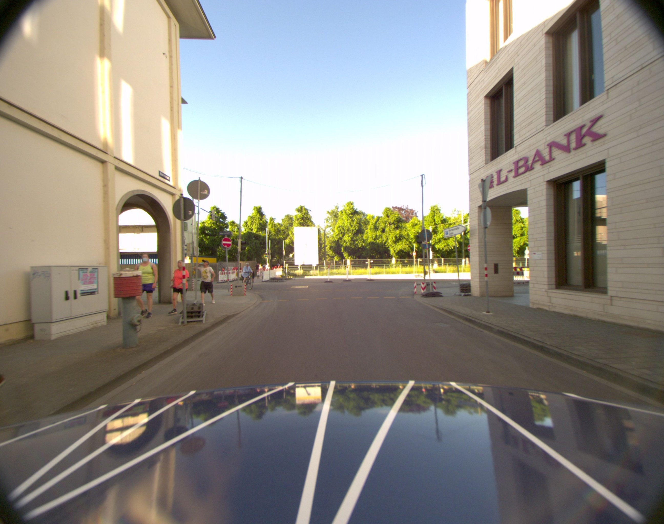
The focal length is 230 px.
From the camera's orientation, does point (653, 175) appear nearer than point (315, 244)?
Yes

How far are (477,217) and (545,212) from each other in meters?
3.04

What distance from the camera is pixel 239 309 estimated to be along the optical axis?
8.77 m

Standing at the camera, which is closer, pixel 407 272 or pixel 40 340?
pixel 40 340

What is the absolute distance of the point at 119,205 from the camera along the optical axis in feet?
21.4

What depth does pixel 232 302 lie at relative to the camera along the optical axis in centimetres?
1027

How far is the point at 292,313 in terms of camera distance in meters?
8.00

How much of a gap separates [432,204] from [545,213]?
33071 mm

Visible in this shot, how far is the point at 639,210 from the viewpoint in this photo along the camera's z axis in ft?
14.8

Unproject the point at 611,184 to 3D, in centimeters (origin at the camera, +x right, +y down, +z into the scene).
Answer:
(591, -171, 495)

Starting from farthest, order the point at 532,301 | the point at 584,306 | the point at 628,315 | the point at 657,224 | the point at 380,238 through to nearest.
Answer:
the point at 380,238, the point at 532,301, the point at 584,306, the point at 628,315, the point at 657,224

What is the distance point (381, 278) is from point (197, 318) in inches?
918

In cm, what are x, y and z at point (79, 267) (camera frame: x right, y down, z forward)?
(-593, 6, 544)

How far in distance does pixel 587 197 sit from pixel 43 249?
12.2m

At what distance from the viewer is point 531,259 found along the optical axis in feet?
22.7

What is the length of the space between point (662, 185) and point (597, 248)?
1838mm

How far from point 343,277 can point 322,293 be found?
1540 centimetres

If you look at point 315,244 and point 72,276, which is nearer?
point 72,276

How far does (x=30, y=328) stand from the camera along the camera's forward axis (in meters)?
4.33

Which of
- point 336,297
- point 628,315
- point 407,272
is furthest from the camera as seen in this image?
point 407,272

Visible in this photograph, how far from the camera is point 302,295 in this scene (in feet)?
39.3

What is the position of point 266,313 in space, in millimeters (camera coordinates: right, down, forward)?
(-2311, 1701, 8111)

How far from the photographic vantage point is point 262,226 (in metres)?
33.6
